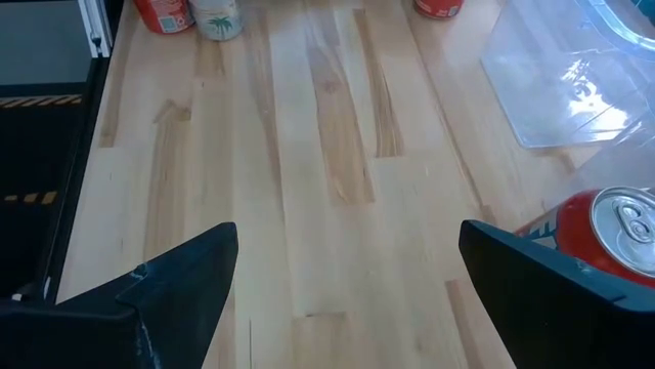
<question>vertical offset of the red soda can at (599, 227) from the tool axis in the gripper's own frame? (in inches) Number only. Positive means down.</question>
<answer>1.2</answer>
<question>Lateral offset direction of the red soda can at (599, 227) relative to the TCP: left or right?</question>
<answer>right</answer>
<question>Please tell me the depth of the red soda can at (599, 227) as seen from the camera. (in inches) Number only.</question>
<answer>7.2</answer>
